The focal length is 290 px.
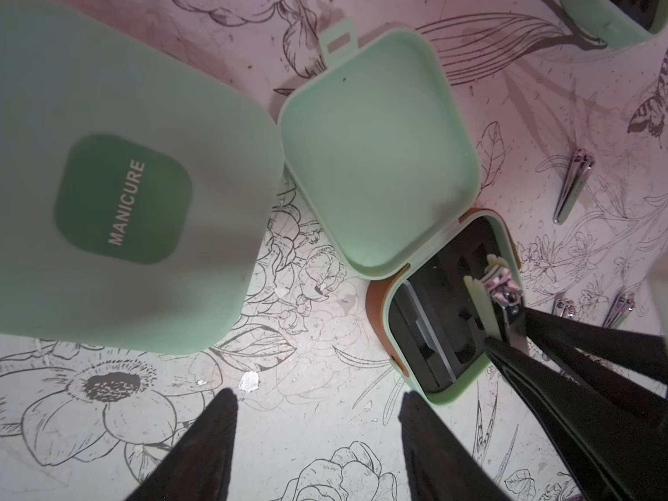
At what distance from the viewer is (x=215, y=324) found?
12.5 cm

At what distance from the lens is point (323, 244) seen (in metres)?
0.169

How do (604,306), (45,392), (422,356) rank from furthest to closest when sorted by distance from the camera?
(604,306) → (422,356) → (45,392)

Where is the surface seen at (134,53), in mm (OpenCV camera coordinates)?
(-69, -64, 96)

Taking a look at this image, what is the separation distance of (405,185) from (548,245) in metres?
0.156

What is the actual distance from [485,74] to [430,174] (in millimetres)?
73

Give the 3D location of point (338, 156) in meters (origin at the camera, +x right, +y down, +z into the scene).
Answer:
(0.002, -0.050, 0.161)

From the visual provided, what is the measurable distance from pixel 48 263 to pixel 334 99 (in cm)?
14.1

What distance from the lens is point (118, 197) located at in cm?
10.2

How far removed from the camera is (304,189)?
0.156 m

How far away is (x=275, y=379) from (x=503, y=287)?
0.430 ft

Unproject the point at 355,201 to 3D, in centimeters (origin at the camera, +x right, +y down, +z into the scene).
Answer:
(1.2, -2.7, 17.1)

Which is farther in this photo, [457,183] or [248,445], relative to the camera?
[457,183]

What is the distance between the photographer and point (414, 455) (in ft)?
0.283

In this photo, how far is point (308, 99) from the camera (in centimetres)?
14.9

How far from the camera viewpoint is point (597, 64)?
9.22 inches

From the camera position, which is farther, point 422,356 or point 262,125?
point 422,356

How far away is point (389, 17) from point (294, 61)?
61 mm

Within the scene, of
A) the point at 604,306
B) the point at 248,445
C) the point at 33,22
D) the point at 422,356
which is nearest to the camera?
the point at 33,22

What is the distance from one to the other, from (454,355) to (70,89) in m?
0.240

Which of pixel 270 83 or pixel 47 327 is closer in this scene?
pixel 47 327

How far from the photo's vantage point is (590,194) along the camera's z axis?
26.3 cm

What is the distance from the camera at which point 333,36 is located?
0.148 metres
